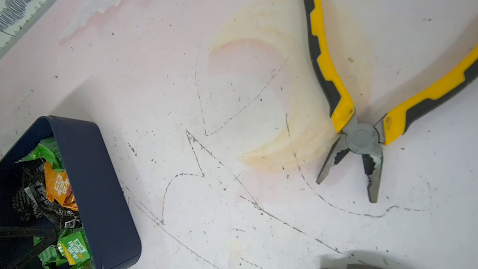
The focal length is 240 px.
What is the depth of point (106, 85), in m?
0.314
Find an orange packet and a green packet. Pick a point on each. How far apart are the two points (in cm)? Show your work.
Orange packet: at (58, 189), depth ≈ 27.2 cm
Green packet: at (46, 150), depth ≈ 27.5 cm
Gap in the image plane ≈ 4.4 cm
Depth gap = 27.5 - 27.2 = 0.3 cm
Total distance = √(gap in the image plane² + depth gap²) = √(4.4² + 0.3²) = 4.4 cm
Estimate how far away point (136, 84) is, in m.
0.291
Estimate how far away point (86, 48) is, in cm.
33.3
